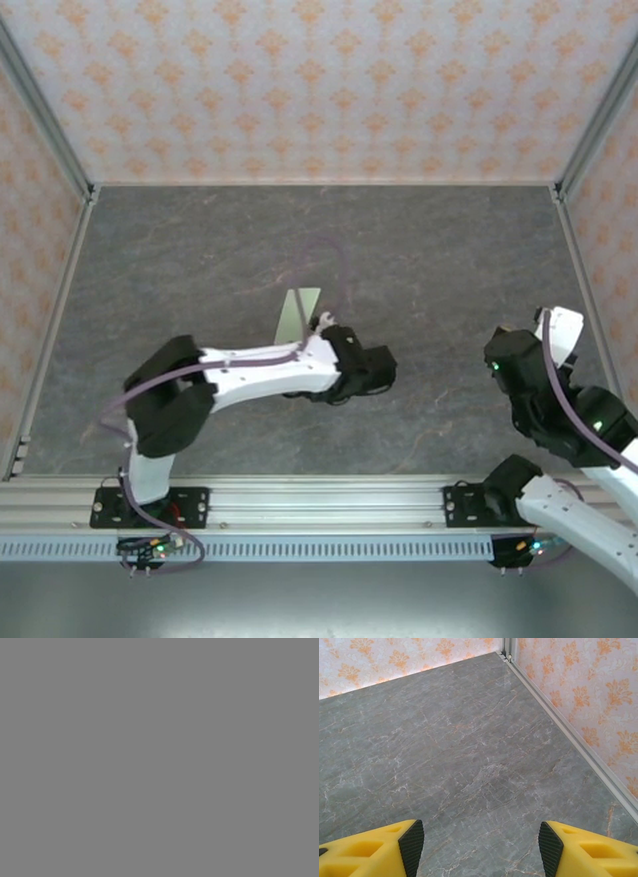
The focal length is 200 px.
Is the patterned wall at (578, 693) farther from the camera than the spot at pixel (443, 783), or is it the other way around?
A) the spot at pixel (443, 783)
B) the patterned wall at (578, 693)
B)
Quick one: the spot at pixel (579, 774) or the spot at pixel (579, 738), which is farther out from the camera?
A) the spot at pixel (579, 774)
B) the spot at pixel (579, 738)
B)
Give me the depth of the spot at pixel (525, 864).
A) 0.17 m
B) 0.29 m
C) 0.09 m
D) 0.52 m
B)
